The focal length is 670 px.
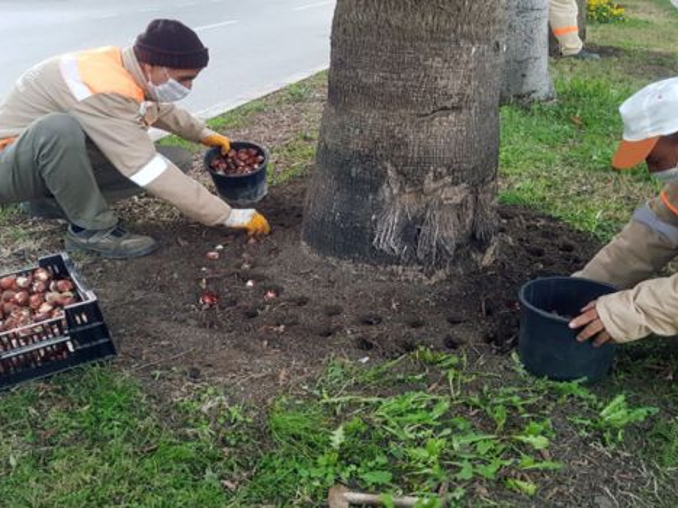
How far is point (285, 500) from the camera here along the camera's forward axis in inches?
80.4

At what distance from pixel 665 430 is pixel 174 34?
8.45 ft

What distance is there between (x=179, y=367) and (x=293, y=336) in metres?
0.48

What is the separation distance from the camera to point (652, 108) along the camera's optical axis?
2133 millimetres

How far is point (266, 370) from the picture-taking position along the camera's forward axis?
2554 millimetres

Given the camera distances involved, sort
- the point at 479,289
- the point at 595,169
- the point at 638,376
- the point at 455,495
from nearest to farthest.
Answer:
the point at 455,495, the point at 638,376, the point at 479,289, the point at 595,169

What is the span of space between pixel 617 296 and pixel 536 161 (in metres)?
2.76

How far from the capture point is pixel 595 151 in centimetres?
499

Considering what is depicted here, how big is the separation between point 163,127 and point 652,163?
270cm

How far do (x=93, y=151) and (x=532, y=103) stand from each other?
4.12 metres

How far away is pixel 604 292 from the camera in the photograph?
2549 mm

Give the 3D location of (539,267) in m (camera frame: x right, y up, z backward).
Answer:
(0.96, -0.07, -3.26)

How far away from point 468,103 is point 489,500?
1.58m

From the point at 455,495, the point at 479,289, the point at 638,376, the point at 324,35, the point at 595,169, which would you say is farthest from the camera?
the point at 324,35

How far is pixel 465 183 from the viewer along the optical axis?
294 centimetres

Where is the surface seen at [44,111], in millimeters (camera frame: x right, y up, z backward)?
(-1482, 719, -3347)

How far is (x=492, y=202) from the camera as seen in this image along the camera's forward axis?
313cm

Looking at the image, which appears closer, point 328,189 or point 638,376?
point 638,376

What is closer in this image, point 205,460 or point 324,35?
point 205,460

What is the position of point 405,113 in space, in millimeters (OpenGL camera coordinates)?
(276, 581, -2795)

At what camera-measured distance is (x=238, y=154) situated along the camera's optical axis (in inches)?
159

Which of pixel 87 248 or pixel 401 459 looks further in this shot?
pixel 87 248

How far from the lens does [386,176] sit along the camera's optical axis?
9.53ft
